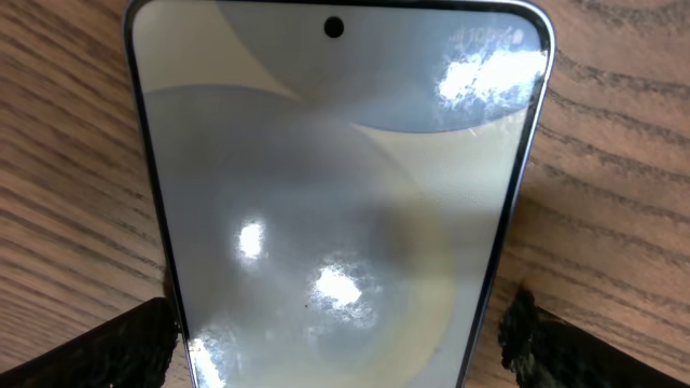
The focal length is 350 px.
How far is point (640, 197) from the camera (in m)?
0.079
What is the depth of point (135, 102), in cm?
7.2
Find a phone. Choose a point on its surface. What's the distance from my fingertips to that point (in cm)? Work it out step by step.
Where the fingertips would meet: at (342, 318), depth ≈ 9.5 cm
Phone: at (339, 113), depth ≈ 6.9 cm
Ahead = object depth - fingertip depth = 6.9 - 9.5 = -2.6 cm
Right of the fingertips ≈ 0.0 cm
Down from the fingertips ≈ -5.0 cm
Straight-line distance = sqrt(ahead^2 + right^2 + down^2) = sqrt((-2.6)^2 + 0.0^2 + (-5.0)^2) = 5.6 cm
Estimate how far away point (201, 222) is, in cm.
8.0
